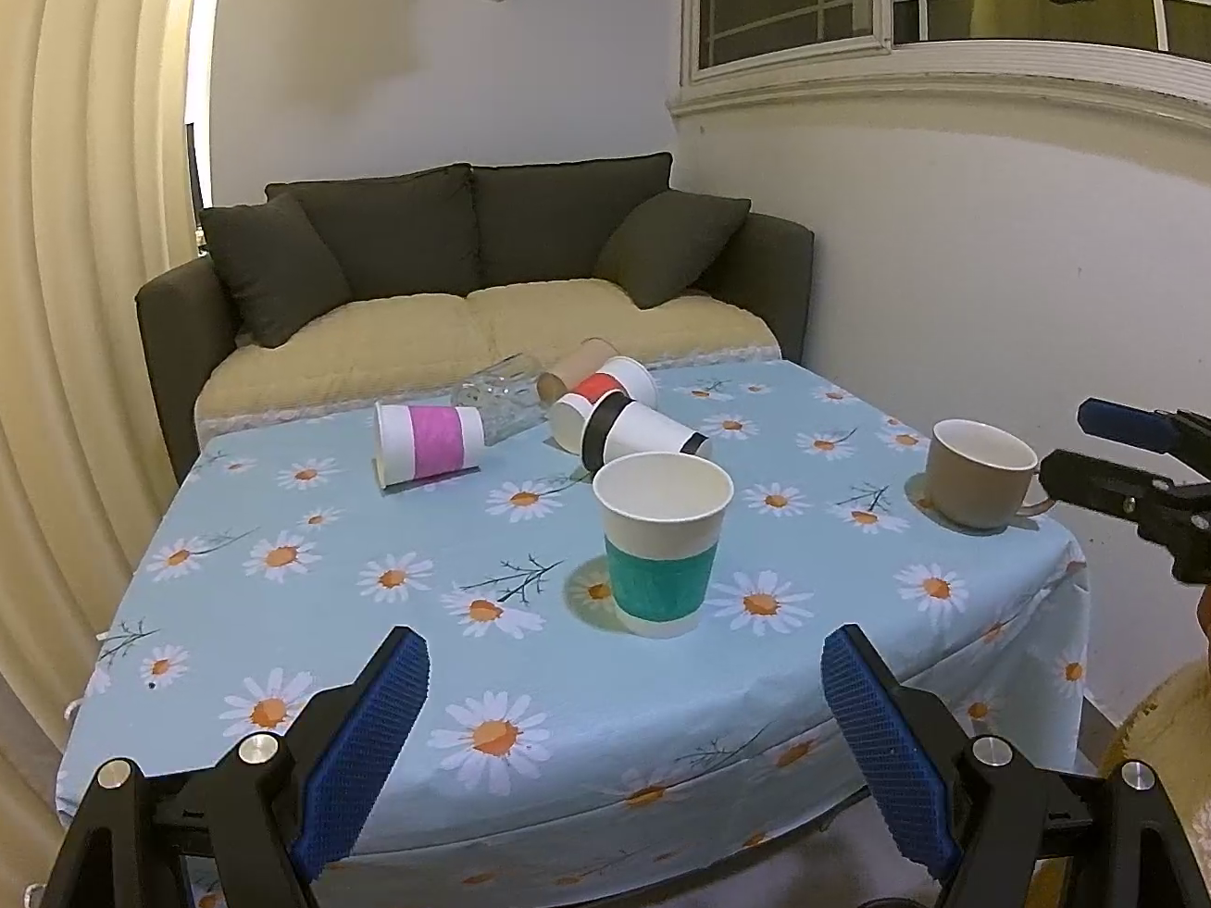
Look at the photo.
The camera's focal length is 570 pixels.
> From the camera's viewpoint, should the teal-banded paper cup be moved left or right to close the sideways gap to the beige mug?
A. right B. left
A
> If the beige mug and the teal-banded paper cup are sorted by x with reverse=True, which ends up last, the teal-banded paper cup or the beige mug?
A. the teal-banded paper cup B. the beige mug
A
